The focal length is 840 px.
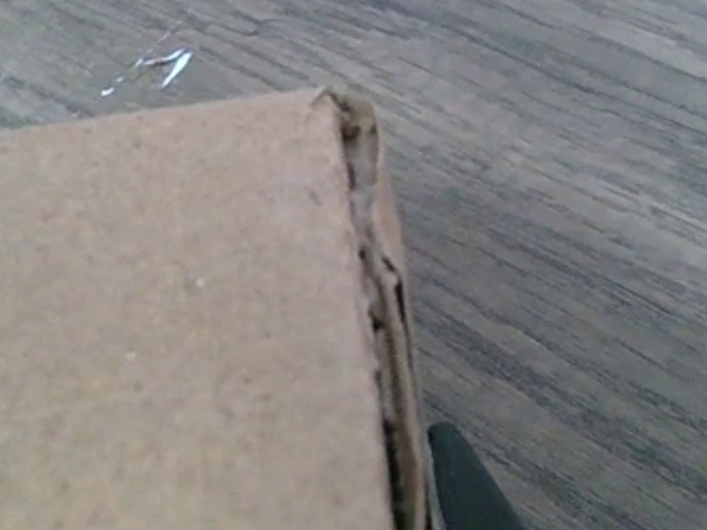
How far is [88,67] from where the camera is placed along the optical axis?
0.205m

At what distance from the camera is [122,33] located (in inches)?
8.24

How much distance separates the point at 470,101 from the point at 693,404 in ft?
0.254

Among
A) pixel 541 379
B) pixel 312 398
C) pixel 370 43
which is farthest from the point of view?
pixel 370 43

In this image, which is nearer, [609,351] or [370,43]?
[609,351]

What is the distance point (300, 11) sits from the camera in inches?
8.01

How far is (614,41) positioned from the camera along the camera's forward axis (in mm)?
183

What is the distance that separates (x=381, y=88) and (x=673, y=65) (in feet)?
0.212

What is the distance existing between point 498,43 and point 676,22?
0.040 meters

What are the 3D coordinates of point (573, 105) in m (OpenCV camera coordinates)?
(0.047, -0.034, 0.175)

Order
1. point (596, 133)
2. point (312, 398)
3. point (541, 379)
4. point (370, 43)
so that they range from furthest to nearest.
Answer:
1. point (370, 43)
2. point (596, 133)
3. point (541, 379)
4. point (312, 398)

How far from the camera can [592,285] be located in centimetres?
15.4

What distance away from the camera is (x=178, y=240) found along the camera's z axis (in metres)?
0.049

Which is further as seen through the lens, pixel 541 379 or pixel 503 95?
pixel 503 95

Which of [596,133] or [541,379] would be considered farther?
[596,133]

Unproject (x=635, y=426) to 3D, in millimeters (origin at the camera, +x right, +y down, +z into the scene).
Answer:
(47, 26, 141)

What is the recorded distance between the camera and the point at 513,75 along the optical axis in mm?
182

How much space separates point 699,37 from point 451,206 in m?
0.070

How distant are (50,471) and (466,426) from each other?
109 millimetres

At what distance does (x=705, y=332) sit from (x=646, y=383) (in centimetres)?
1.5

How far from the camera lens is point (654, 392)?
0.143 meters

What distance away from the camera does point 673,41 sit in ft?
0.590

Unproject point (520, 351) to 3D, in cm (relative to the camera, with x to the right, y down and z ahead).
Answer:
(3.0, 1.5, 15.0)
